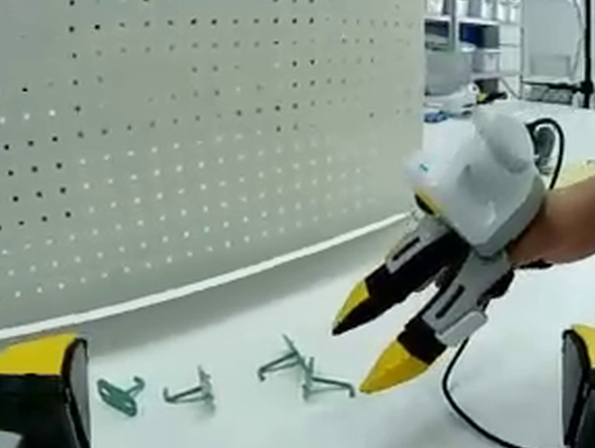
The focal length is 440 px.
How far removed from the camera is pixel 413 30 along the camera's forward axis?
1.943 feet

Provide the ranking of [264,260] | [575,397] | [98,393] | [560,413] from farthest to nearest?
1. [264,260]
2. [98,393]
3. [560,413]
4. [575,397]

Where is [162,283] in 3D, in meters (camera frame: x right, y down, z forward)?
(-0.156, 0.073, 0.495)

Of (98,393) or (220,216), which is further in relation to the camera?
(220,216)

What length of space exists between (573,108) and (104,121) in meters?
1.907

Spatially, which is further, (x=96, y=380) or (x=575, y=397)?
(x=96, y=380)

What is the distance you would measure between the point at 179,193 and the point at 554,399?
425 mm

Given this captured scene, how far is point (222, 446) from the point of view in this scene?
0.308 meters

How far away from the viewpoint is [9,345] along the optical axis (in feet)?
1.281

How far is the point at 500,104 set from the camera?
5.574 ft

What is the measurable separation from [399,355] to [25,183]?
36.2 cm

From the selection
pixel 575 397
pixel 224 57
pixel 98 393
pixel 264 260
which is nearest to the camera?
pixel 575 397

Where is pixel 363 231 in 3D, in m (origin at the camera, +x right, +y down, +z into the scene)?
(0.100, 0.012, 0.659)

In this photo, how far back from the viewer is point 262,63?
0.472m

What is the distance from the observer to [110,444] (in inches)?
11.71

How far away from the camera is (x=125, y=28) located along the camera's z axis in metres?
0.374

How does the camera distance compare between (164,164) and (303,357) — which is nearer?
(303,357)

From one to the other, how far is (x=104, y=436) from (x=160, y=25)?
1.259ft

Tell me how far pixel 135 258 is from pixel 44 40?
0.247m

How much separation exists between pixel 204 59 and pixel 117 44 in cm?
9.7

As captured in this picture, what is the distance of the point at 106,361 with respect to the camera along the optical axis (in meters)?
0.393

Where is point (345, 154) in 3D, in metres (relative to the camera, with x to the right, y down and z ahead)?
(0.065, -0.094, 0.588)

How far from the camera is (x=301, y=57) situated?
1.638 feet
